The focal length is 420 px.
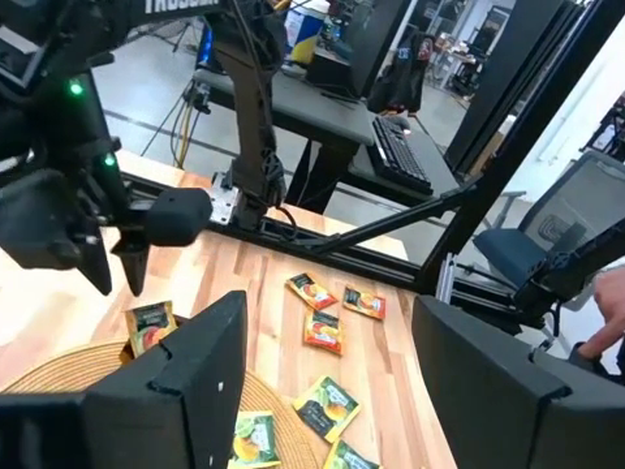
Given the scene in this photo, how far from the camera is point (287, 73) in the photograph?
47.62 inches

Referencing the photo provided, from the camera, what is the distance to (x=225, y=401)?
0.276 feet

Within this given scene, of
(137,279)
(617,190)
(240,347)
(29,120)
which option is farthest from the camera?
(617,190)

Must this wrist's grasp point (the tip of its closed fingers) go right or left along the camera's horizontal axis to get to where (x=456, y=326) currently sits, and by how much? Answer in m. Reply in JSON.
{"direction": "right", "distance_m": 0.023}

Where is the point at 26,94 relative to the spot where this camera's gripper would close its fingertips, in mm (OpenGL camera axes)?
(-182, 106, -142)

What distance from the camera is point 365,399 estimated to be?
571 millimetres

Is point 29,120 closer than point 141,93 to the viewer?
Yes

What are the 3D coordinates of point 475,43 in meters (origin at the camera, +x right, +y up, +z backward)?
(1.811, 2.118, -4.736)

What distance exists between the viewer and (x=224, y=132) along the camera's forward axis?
318.8 centimetres

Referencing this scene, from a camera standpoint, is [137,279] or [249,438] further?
[249,438]

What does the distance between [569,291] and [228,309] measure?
0.91m

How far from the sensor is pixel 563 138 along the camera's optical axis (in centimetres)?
373.6

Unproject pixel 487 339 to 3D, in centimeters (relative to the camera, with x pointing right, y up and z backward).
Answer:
(3.3, -2.0, -8.0)

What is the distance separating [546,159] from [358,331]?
385.3 cm

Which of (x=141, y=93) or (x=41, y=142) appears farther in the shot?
(x=141, y=93)

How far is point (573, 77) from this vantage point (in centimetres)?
59.8

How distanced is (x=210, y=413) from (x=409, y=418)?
56.4cm

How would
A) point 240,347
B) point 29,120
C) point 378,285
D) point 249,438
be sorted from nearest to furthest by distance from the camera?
point 240,347 → point 29,120 → point 249,438 → point 378,285

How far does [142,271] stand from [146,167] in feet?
1.66

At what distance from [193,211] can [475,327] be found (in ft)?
0.93

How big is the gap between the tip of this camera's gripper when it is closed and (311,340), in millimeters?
525

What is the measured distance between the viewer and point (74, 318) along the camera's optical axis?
1.651ft

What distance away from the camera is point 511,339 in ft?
0.26

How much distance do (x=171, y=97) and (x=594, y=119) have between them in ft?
11.53

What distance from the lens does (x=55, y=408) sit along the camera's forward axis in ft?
0.11

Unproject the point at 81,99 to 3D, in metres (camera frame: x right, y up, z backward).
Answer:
(-0.162, 0.095, -0.289)

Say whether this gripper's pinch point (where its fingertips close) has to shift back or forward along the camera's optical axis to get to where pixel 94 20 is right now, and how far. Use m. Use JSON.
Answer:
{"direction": "forward", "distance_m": 0.143}
